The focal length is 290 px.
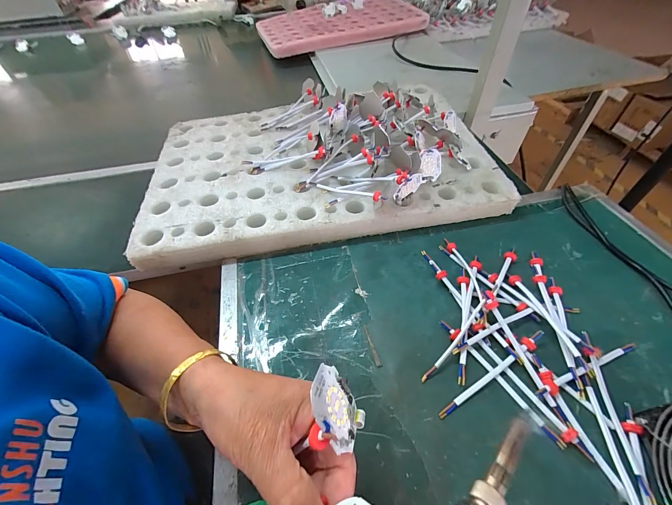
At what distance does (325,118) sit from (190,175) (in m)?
0.242

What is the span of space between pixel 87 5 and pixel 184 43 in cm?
103.3

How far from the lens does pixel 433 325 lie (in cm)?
32.7

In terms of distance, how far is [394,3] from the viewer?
1.116m

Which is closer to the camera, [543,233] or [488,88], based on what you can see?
[543,233]

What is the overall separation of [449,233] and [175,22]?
1776 millimetres

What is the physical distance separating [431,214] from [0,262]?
0.427 metres

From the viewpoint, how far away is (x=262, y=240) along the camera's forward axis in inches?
15.28

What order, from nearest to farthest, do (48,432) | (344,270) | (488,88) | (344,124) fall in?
(48,432) < (344,270) < (344,124) < (488,88)

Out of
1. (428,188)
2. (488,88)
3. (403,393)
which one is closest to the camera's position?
(403,393)

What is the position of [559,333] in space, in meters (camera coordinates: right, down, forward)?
(0.234, 0.085, 0.303)

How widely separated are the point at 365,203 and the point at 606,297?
0.314 m

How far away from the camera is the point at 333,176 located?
45.1 centimetres

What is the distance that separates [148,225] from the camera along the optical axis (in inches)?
15.91

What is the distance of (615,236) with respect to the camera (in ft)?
1.330

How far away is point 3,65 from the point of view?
1.224 meters

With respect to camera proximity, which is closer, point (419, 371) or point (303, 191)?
point (419, 371)

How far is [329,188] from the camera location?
43.2 centimetres

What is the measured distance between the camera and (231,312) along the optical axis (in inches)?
13.68

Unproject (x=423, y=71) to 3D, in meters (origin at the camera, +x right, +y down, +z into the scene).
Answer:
(0.239, -0.496, 0.797)

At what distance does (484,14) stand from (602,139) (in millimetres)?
1427

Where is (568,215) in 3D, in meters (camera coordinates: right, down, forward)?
(0.355, -0.057, 0.443)

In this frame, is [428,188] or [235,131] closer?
[428,188]
